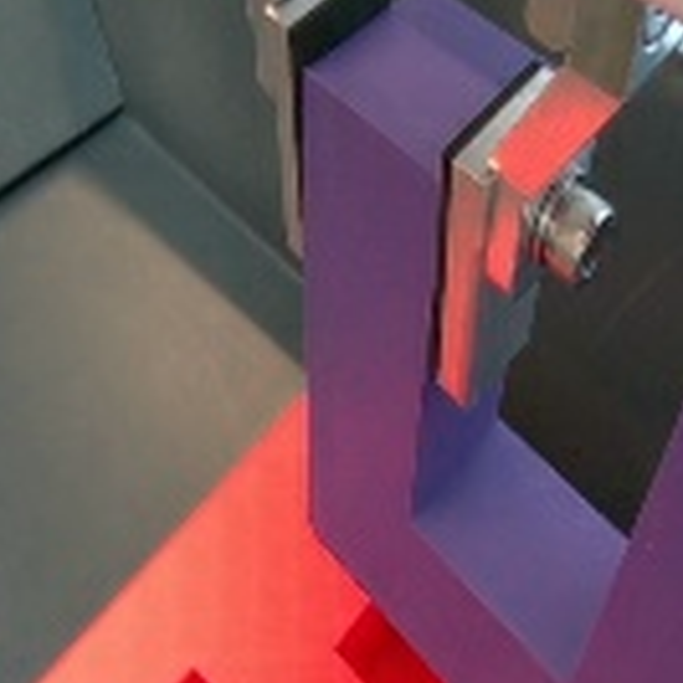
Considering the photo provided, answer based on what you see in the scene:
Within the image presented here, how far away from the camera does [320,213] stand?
146 mm

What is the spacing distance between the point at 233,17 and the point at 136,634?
0.233 meters

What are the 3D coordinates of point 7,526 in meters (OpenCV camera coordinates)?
(-0.142, 0.059, 0.338)

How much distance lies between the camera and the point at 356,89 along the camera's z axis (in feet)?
0.433

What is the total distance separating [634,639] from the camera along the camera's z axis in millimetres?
128

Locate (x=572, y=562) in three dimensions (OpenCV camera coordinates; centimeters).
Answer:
(4.8, 3.5, 16.4)

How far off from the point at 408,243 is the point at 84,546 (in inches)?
9.75

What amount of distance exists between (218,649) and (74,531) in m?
0.111

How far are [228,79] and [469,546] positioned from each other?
0.290 metres

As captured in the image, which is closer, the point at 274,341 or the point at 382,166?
the point at 382,166

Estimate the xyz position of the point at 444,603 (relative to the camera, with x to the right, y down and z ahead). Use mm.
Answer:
(22, 43, 171)

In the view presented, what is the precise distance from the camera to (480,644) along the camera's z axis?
16.6cm

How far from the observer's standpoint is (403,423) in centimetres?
15.4

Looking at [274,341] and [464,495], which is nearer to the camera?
[464,495]

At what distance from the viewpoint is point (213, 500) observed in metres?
0.286

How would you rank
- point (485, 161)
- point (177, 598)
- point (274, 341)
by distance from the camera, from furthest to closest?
point (274, 341) > point (177, 598) > point (485, 161)

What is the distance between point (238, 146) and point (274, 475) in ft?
0.566

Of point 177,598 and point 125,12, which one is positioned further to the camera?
point 125,12

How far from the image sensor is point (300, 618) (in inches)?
10.38

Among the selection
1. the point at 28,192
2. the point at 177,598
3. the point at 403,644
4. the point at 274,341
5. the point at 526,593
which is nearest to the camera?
the point at 526,593

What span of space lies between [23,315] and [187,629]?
0.192 meters

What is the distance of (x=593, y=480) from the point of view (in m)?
0.334

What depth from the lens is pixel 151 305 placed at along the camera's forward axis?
1.330 feet
